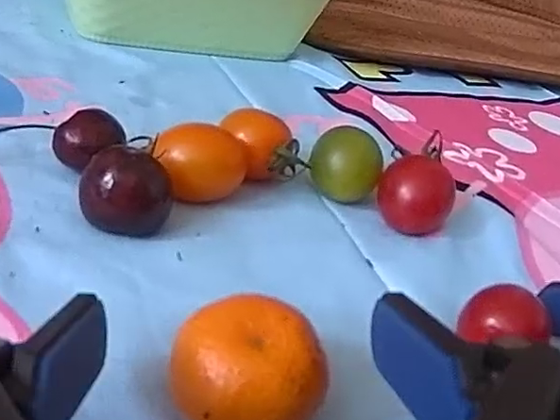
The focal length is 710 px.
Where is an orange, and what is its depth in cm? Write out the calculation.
Pixel: (249, 376)
Edges: (168, 371), (328, 371)
Apparent size = 328 - 168 = 160 px
Actual size ≈ 3.6 cm
Distance from the camera = focal length × actual size / apparent size = 710 × 3.6 / 160 = 16.0 cm
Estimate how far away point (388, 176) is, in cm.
26.0
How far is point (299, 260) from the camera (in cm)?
23.1
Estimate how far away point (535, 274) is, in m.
0.252
